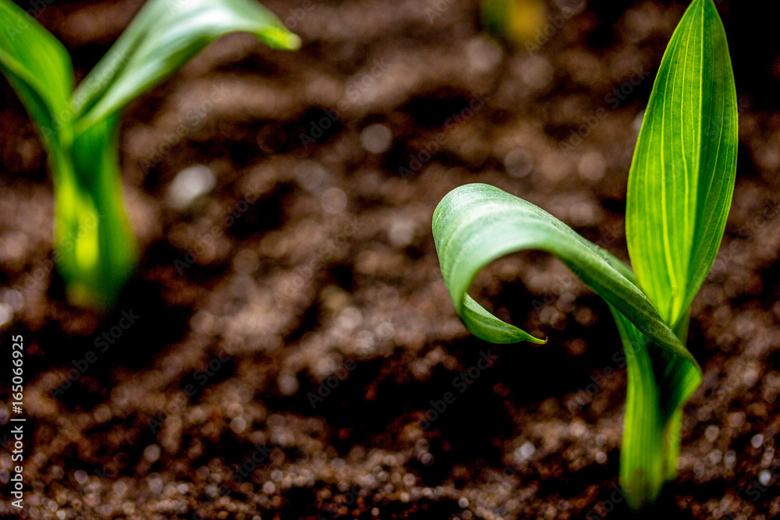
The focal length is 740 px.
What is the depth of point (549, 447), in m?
0.109
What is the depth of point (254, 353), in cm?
12.4
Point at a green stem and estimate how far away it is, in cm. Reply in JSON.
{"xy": [652, 412], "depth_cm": 9.3}
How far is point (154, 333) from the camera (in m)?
0.130
